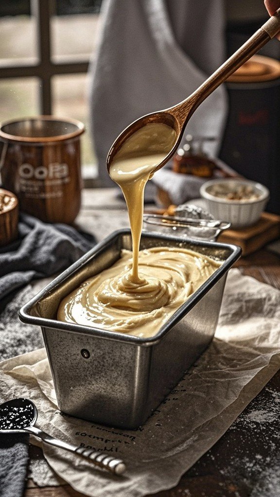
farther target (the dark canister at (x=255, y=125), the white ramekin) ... The dark canister.
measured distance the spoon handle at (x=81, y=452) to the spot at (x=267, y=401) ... 20cm.
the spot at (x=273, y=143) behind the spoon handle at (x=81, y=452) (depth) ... 75cm.
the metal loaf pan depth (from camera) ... 93cm.
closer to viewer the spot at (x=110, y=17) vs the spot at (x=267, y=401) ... The spot at (x=267, y=401).
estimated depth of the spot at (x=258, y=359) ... 105cm.
